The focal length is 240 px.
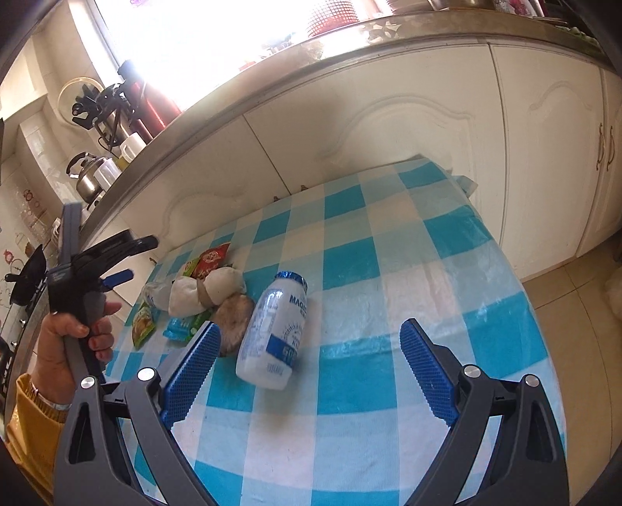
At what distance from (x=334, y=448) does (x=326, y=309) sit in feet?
0.38

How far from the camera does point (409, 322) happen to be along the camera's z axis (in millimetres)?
102

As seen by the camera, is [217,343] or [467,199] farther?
[467,199]

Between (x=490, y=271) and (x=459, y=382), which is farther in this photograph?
(x=490, y=271)

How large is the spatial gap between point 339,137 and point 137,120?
2.566 feet

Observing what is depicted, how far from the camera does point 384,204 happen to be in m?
0.27

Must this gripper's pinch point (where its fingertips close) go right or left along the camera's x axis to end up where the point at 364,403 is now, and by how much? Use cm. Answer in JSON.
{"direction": "right", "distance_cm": 3.3}

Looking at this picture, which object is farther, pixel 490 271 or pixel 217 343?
pixel 490 271

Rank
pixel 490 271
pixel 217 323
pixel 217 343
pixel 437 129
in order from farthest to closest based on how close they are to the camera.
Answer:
pixel 437 129
pixel 217 323
pixel 490 271
pixel 217 343

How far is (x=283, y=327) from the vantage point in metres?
0.17

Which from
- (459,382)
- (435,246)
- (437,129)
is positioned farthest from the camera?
(437,129)

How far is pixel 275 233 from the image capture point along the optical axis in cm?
33.2

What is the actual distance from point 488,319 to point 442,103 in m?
0.31

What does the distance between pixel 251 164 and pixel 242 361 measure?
310 millimetres

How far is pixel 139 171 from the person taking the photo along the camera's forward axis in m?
0.34

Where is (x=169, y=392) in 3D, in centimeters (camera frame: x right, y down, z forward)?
(-4.8, 4.5, 6.0)

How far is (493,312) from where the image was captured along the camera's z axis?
132 millimetres

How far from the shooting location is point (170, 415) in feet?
0.18

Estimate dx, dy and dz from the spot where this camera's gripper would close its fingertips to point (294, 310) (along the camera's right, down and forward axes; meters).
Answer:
(-0.015, 0.004, 0.050)

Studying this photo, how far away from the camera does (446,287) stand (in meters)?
0.17

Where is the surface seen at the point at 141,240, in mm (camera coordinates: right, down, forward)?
(-209, -21, 238)

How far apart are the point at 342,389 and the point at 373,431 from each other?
0.128 feet

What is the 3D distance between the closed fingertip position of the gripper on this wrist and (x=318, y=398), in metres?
0.07

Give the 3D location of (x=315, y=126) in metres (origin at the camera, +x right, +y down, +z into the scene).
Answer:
(0.004, -0.191, 0.312)

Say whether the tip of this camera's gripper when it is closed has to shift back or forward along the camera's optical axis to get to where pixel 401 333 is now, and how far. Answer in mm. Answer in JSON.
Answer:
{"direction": "back", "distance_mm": 19}

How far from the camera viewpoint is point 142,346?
11.17 inches

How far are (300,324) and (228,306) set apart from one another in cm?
9.4
